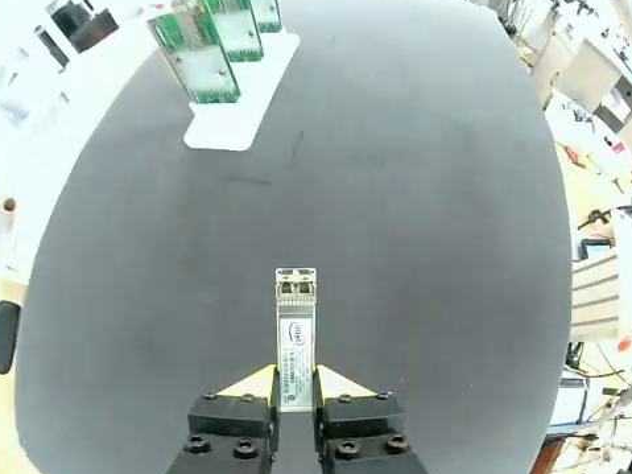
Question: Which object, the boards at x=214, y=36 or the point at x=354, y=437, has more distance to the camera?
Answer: The boards at x=214, y=36

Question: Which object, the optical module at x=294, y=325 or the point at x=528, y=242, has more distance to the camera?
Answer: The point at x=528, y=242

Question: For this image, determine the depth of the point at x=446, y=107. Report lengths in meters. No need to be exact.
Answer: 0.29 m

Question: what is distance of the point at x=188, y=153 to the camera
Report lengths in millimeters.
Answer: 277 mm

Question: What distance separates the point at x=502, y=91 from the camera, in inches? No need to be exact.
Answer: 12 in

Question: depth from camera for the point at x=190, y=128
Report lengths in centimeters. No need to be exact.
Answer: 29 cm

